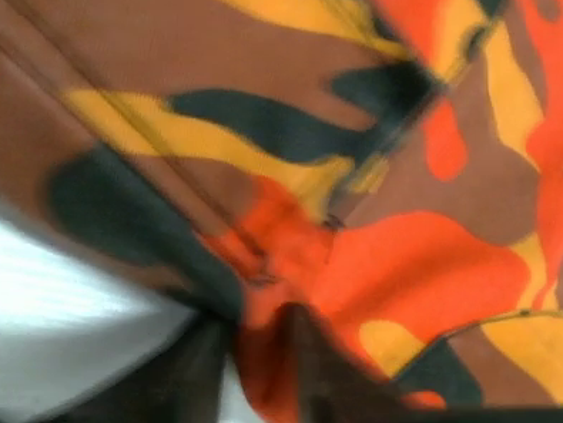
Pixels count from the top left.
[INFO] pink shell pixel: not found
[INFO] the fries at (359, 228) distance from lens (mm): no fries visible
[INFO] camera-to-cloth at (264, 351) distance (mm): 130
